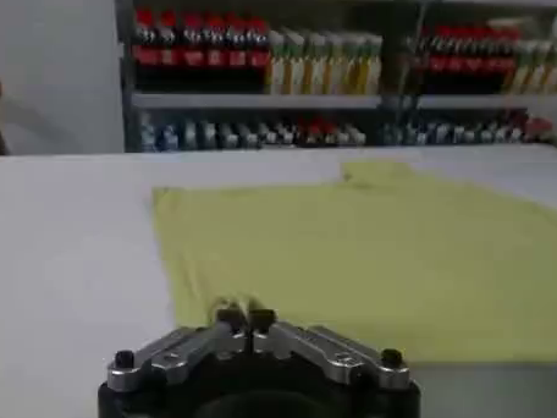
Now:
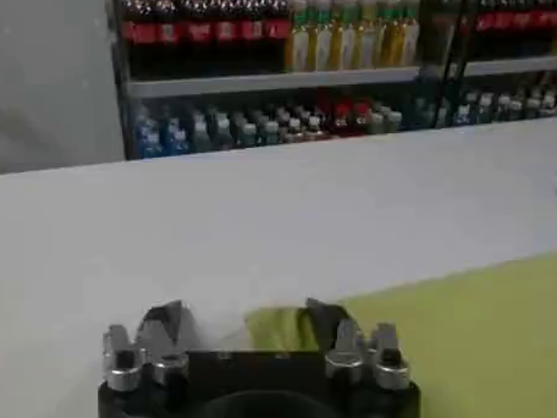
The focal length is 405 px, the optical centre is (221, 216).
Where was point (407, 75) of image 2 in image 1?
[371, 103]
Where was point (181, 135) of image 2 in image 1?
[174, 139]
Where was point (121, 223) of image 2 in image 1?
[97, 187]
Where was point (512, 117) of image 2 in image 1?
[466, 146]
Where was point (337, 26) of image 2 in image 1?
[310, 59]
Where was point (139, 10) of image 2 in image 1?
[146, 36]
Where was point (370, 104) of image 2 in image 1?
[340, 124]
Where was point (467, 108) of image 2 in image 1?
[425, 135]
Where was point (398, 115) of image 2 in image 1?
[363, 136]
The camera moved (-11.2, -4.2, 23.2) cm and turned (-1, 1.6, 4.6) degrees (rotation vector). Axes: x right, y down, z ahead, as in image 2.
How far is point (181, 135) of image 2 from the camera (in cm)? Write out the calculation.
In image 1: (174, 139)
Lens distortion: small
With the camera's turn undone = (174, 139) rotated by (1, -1.6, -4.6) degrees = (156, 136)
Shift in x = 156 - 181 = -25 px
Pixels from centre = 156 - 221 = -65 px
Depth = (focal length * move right - pixels from centre * move ahead) / shift = (405 * (-11.2) - (-65) * 23.2) / (-25) = (-4536 - (-1508)) / (-25) = -3028 / (-25) = 121.1 cm
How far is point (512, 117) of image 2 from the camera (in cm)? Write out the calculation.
In image 1: (466, 146)
Lens distortion: small
With the camera's turn undone = (466, 146) rotated by (1, -1.6, -4.6) degrees = (445, 121)
Shift in x = 445 - 512 = -67 px
Pixels from centre = 445 - 221 = 224 px
Depth = (focal length * move right - pixels from centre * move ahead) / shift = (405 * (-11.2) - 224 * 23.2) / (-67) = (-4536 - 5196.8) / (-67) = -9732.8 / (-67) = 145.3 cm
